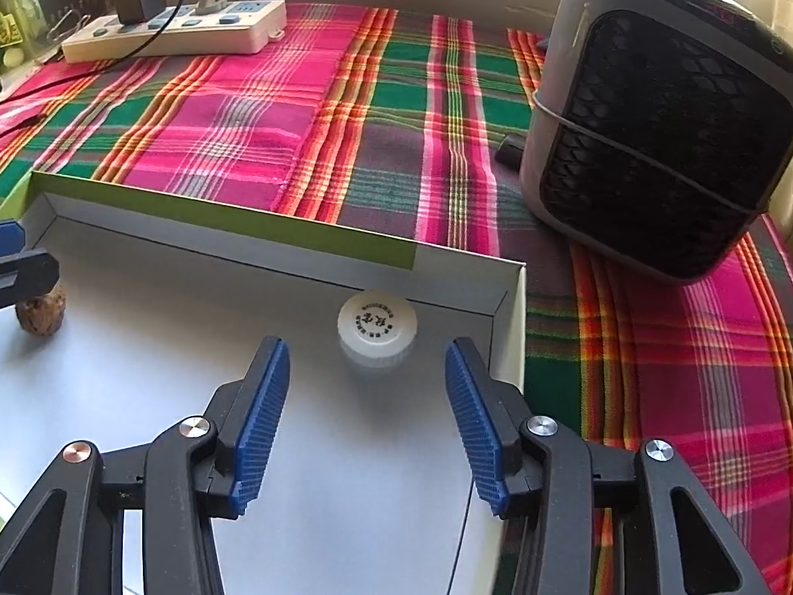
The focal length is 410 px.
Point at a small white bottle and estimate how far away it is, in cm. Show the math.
Position in the image: (377, 328)
Edges: (337, 328), (416, 328)
Size in the image = 416 − 337 = 79 px
Physical size ≈ 2.6 cm
Distance from the camera = focal length × physical size / size in the image = 410 × 2.6 / 79 = 13.5 cm
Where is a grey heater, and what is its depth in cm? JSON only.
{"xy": [664, 117], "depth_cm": 11.7}
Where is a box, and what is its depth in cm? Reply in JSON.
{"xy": [233, 211], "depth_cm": 14.7}
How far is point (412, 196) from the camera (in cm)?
20.3
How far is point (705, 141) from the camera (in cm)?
11.0
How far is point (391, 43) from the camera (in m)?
0.325
